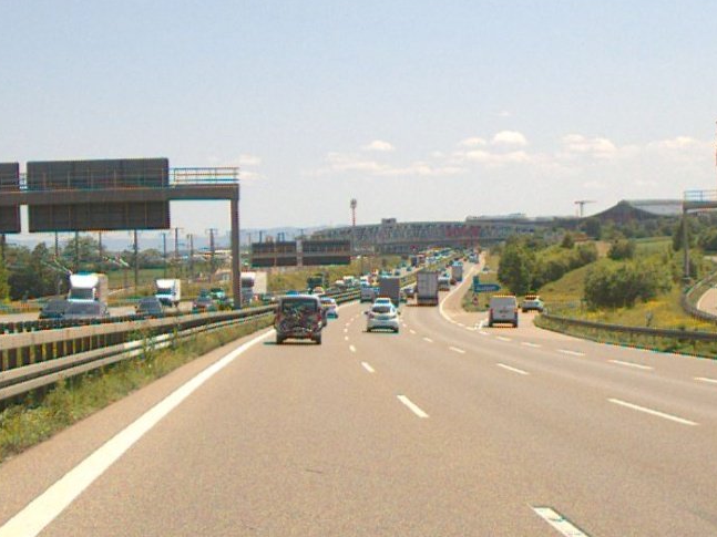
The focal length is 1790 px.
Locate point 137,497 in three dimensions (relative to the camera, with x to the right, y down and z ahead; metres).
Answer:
(-1.82, 1.80, 14.67)

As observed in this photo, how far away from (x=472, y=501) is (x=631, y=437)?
26.3ft

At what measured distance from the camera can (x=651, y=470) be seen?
59.1ft

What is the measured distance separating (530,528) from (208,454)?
670cm

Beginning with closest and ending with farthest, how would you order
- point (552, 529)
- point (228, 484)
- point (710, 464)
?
point (552, 529) → point (228, 484) → point (710, 464)

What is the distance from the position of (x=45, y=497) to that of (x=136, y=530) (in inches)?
88.7

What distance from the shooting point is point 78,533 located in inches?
487

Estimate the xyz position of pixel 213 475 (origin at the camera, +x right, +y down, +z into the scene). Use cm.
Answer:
(-136, 186, 1678)

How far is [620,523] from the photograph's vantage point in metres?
13.4

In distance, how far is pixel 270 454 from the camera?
19.2 metres

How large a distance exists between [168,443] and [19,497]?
6164 millimetres

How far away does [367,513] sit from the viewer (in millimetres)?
13927

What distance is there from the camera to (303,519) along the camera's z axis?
1346 centimetres

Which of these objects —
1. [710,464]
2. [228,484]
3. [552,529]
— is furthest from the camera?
[710,464]

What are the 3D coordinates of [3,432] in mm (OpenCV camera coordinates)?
(-4155, 1831, 20797)

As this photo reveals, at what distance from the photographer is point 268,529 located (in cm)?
1272

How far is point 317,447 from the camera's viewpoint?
20160 millimetres

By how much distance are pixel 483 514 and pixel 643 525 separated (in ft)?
4.11

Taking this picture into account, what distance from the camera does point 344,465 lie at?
18059mm

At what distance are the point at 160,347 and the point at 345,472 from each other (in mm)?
28983

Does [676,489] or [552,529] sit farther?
[676,489]
